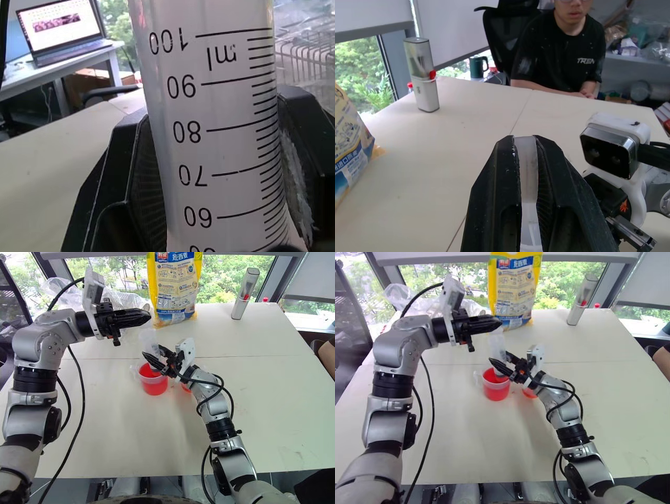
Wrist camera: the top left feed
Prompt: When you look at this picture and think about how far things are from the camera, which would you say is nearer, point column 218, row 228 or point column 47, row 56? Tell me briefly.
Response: Point column 218, row 228, it seems.

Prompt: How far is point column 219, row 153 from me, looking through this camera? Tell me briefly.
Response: That's 7.5 centimeters.

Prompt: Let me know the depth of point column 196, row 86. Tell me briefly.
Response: The depth is 7.2 centimeters.

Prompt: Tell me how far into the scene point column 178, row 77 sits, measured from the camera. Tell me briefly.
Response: Looks like 7.3 centimeters.

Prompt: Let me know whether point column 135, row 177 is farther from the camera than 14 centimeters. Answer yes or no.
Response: No.

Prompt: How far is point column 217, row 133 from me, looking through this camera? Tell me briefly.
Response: About 7.4 centimeters.

